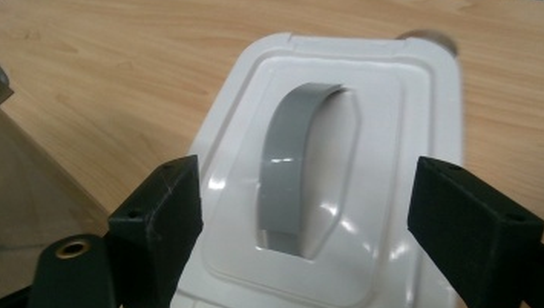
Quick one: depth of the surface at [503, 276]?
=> About 0.072 m.
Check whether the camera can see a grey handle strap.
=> Yes.
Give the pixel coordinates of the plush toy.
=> No plush toy in view.
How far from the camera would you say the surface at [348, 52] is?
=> About 0.260 m.
